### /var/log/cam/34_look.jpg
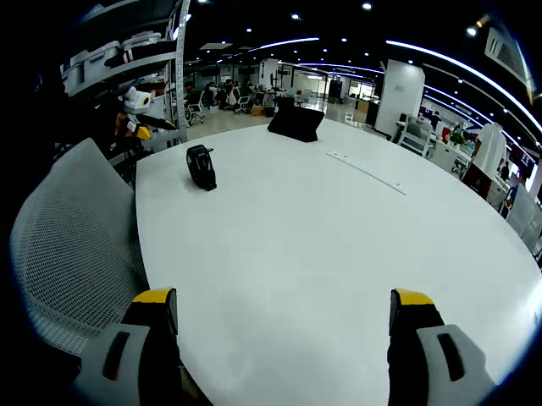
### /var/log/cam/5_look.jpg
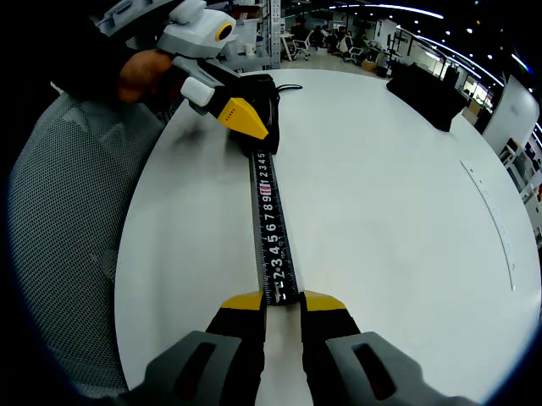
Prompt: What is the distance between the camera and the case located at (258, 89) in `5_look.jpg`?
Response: approx. 6.1 inches

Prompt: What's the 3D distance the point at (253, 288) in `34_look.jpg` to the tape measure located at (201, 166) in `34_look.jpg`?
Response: approx. 10.8 inches

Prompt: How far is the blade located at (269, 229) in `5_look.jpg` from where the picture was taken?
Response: approx. 5.4 inches

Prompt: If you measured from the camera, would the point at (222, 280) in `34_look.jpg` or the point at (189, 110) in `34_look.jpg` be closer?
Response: the point at (222, 280) in `34_look.jpg`

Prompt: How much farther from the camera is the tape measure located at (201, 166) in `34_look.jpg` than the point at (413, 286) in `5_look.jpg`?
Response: 9.3 inches

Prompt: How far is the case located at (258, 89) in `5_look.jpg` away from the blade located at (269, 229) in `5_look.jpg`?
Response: approx. 5.5 inches

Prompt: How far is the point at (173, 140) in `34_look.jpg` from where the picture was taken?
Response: approx. 39.7 inches

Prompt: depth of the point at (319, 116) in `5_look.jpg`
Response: approx. 10.2 inches

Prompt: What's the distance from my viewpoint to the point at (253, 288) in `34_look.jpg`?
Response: approx. 8.4 inches

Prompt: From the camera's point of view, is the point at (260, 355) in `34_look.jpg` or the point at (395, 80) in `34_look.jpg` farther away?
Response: the point at (395, 80) in `34_look.jpg`

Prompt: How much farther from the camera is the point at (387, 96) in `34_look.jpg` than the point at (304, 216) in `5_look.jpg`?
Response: 136.4 inches

